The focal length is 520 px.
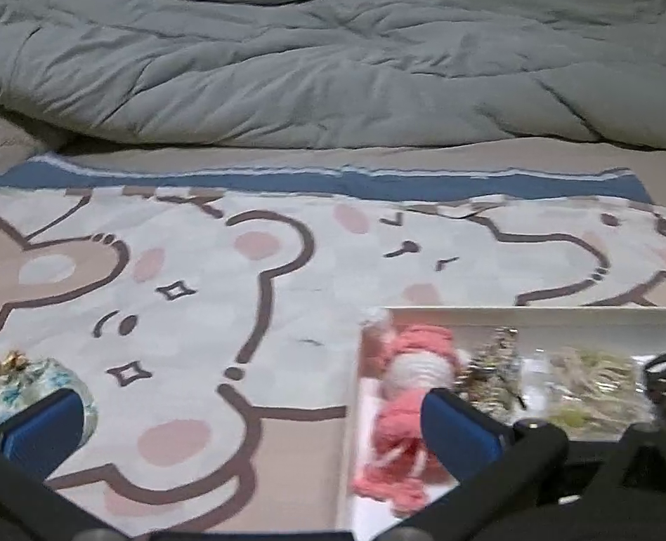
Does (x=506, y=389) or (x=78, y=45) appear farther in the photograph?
(x=78, y=45)

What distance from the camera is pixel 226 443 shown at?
332 millimetres

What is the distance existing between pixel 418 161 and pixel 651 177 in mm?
362

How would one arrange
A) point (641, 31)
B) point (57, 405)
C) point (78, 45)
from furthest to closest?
point (641, 31) > point (78, 45) > point (57, 405)

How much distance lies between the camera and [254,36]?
80.6 centimetres

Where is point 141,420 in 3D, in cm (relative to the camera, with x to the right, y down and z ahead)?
(-13.3, 10.8, 34.1)

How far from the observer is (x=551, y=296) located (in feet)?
1.50

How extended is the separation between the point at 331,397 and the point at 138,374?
149mm

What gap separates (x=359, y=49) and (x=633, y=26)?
23.55 inches

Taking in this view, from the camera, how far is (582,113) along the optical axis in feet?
2.39

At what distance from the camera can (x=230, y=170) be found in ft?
2.14

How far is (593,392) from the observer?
12.82 inches

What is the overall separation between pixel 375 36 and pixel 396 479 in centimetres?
77.4

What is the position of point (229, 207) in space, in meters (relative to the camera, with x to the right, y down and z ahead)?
(-0.111, -0.068, 0.552)

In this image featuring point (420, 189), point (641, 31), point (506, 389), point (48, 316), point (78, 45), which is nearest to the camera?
point (506, 389)

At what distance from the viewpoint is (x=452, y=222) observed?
1.793 feet

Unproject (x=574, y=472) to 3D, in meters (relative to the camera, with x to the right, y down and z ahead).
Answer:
(0.043, 0.034, 0.079)

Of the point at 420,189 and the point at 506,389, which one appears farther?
the point at 420,189

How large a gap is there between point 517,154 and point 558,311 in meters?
0.39

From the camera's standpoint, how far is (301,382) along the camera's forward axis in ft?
1.25

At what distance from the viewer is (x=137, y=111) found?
694 millimetres

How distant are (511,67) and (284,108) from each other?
354 mm
